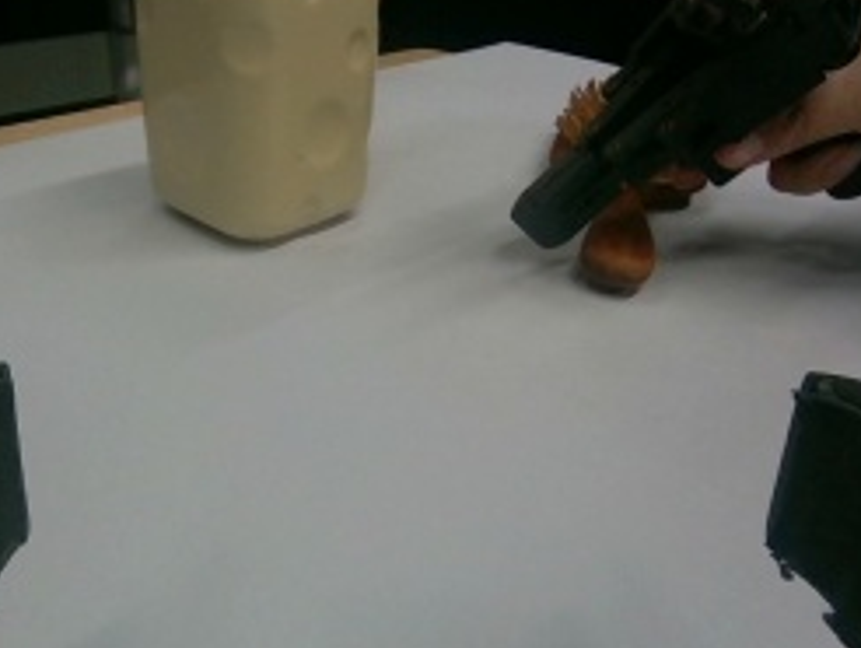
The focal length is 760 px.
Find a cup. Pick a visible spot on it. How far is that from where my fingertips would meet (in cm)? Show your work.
Where the fingertips would meet: pixel (390, 418), depth: about 11.4 cm
Cup: pixel (257, 15), depth: about 27.8 cm
Forward = object depth - fingertip depth = 27.8 - 11.4 = 16.4 cm
Right of the fingertips: about -3.5 cm
Down from the fingertips: about -13.7 cm
Distance = sqrt(forward^2 + right^2 + down^2) = sqrt(16.4^2 + (-3.5)^2 + (-13.7)^2) = 21.7 cm
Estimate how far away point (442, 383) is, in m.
0.26
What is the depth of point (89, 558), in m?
0.19
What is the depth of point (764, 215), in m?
0.39
